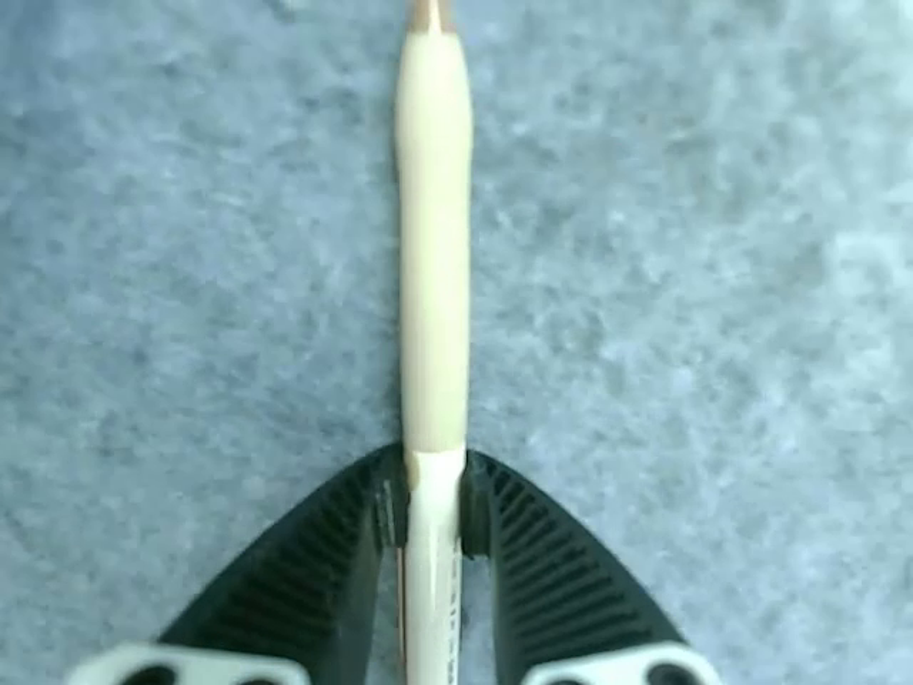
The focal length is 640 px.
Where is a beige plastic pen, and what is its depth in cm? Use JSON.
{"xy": [432, 89], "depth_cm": 8.8}
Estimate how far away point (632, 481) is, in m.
0.118
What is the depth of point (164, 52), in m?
0.093
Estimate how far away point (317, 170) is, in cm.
9.9
